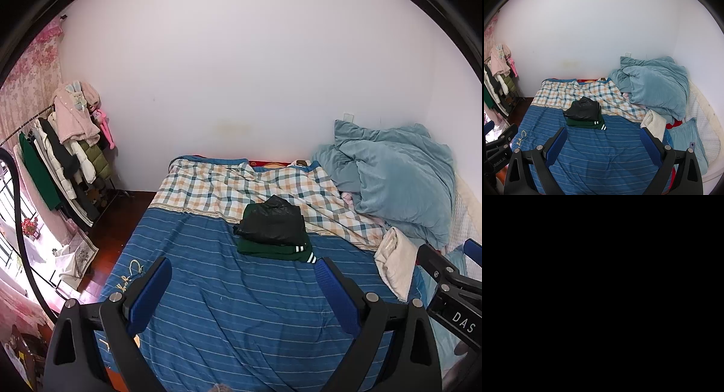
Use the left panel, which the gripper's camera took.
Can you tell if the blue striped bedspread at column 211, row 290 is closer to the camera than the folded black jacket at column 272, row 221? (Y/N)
Y
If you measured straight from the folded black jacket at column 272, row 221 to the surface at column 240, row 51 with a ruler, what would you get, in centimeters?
98.6
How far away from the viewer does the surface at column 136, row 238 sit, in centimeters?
81.7
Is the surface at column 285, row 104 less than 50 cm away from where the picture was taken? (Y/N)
N
